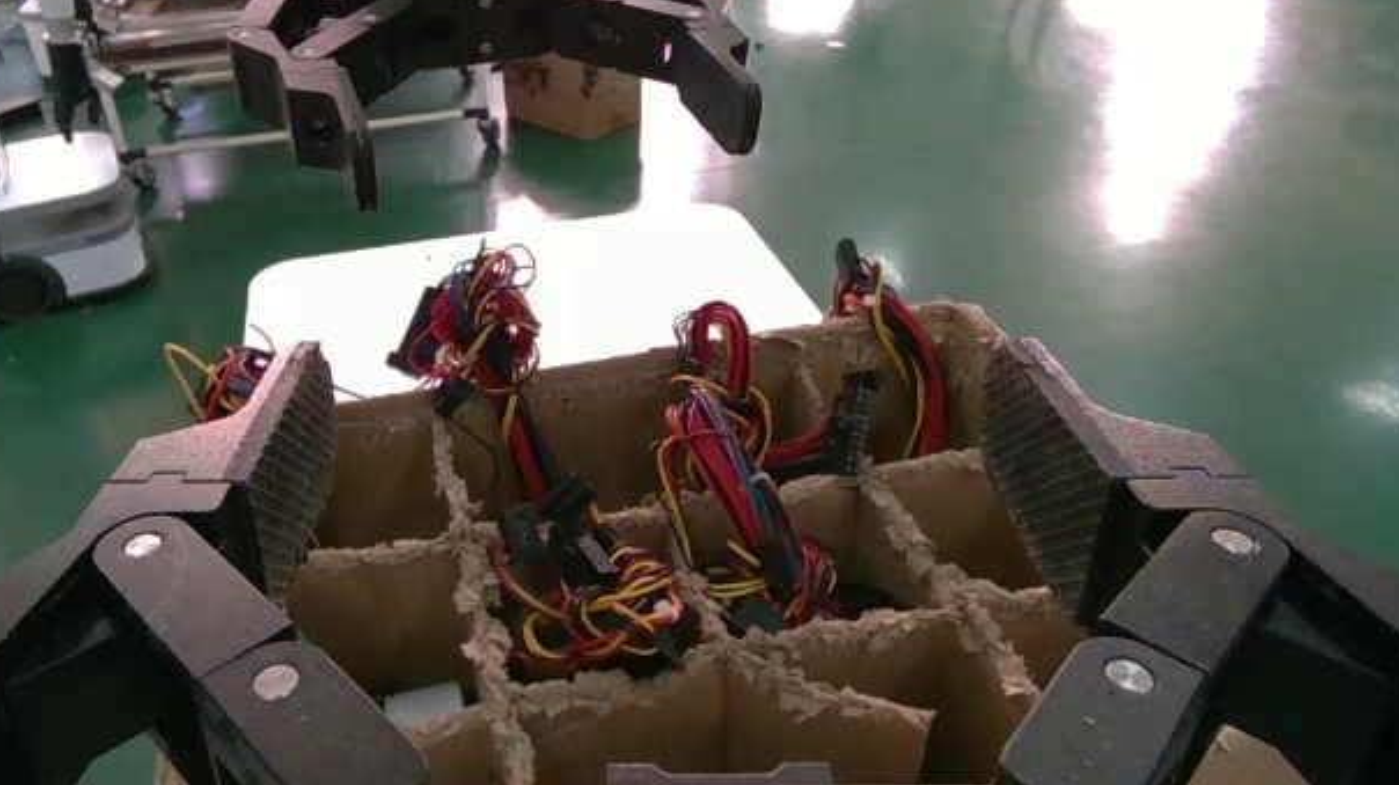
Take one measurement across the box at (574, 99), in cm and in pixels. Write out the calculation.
Real span ~ 47.3 cm
Opposite edges: (506, 82), (639, 115)
Apparent span = sqrt((639 - 506)**2 + (115 - 82)**2) = 137 px
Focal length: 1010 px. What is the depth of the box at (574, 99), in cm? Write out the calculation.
Distance from the camera = focal length * real span / apparent span = 1010 * 47.3 / 137 = 348.7 cm
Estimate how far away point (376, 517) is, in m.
0.502
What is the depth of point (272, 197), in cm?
313.5
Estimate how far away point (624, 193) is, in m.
3.076
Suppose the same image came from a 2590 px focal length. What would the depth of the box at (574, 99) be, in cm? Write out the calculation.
Distance from the camera = focal length * real span / apparent span = 2590 * 47.3 / 137 = 894.2 cm
